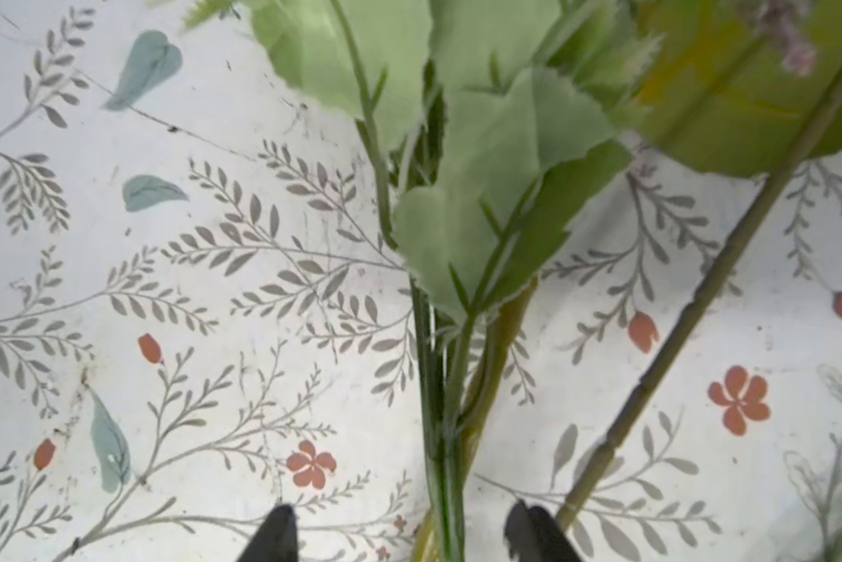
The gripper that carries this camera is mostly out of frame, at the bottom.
Straight-line range from the fingertips to the leaf @ (152, 64): 6.3 inches.
